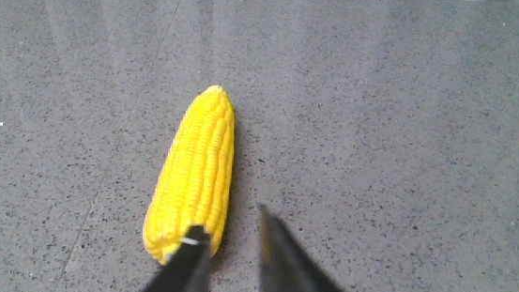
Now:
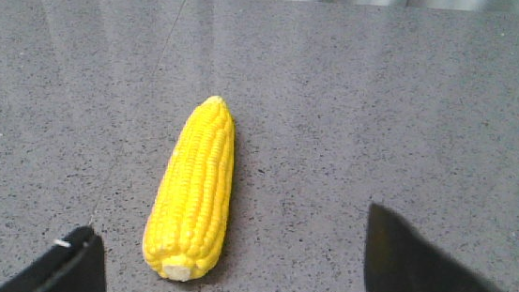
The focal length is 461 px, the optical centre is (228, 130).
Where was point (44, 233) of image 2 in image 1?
[45, 221]
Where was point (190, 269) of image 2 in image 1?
hidden
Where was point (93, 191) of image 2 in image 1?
[93, 180]
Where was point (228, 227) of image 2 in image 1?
[228, 216]
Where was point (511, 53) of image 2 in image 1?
[512, 44]
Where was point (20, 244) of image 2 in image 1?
[20, 233]
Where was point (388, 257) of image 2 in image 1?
on the gripper
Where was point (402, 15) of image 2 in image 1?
[403, 5]
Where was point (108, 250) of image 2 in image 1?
[108, 238]
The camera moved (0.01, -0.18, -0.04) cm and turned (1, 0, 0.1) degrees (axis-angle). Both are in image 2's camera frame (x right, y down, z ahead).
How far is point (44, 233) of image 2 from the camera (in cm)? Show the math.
In image 1: (45, 221)
Lens distortion: small
Without the rotation = (45, 221) rotated by (-1, 0, -0.1) degrees = (45, 230)
Disparity in y = 230 - 233 = -3 px, too small to triangulate
Depth ~ 32.8 cm
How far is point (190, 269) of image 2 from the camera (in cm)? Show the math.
In image 1: hidden, so can't triangulate
Depth ~ 27.8 cm
